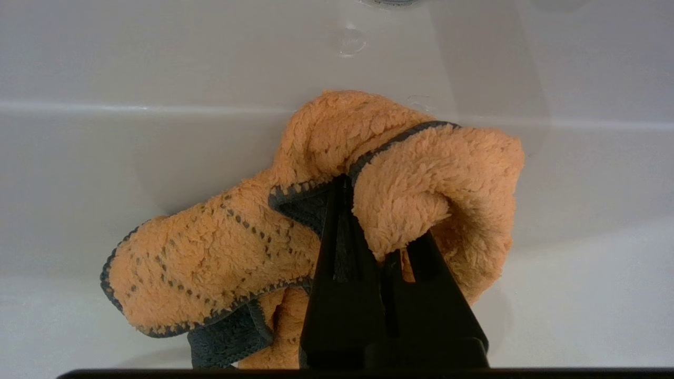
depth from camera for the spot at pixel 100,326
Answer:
About 190mm
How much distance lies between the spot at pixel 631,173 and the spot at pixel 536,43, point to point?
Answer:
About 98mm
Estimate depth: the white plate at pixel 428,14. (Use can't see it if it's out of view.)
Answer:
can't see it
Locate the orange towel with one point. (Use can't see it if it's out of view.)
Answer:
315,210
